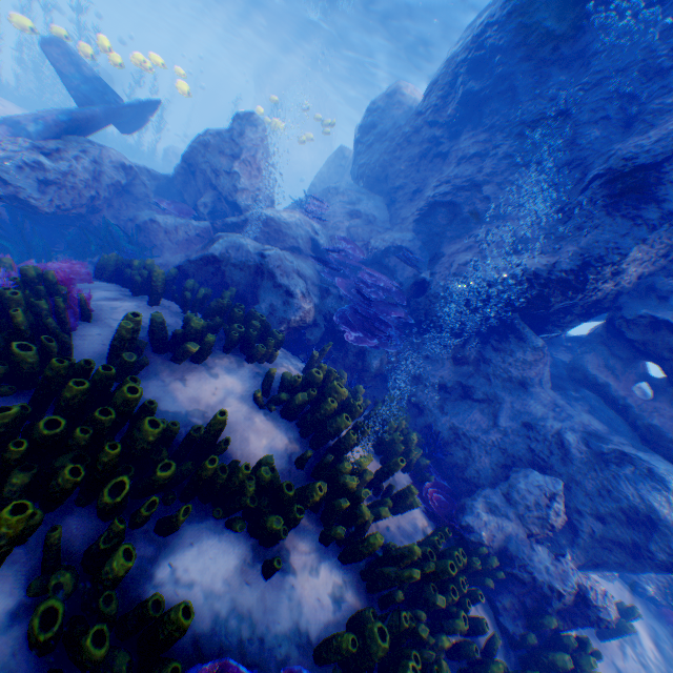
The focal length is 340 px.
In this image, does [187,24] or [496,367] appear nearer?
[496,367]

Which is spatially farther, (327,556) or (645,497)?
(645,497)

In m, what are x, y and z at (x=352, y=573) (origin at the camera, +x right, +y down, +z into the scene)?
(0.17, 2.48, 3.52)

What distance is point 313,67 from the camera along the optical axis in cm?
3117

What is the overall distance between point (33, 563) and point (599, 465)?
7.07 m

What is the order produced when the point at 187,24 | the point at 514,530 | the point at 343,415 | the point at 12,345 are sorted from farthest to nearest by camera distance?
the point at 187,24, the point at 514,530, the point at 343,415, the point at 12,345

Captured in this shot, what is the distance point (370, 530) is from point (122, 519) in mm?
2774

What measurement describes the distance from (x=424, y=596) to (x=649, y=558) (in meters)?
4.23

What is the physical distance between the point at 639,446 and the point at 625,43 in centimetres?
717

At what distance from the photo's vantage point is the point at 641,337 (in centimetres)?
580

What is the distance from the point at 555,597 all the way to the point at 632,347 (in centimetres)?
444

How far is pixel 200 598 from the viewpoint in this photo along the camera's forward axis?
2604mm

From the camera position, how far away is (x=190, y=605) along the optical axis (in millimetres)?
2061

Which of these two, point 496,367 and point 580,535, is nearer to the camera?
point 580,535

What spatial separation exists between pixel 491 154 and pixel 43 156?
9.78m

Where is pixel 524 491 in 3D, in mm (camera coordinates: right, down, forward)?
(2863, 2366, 5133)

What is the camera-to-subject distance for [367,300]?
709cm

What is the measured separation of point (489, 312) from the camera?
22.4 feet

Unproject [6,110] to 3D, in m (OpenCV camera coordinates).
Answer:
(-15.69, -10.74, 16.02)

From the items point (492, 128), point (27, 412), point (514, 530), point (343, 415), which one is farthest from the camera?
point (492, 128)

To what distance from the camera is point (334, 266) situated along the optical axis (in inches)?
353

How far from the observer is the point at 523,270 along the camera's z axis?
5.87 m

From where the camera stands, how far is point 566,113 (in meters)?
6.84
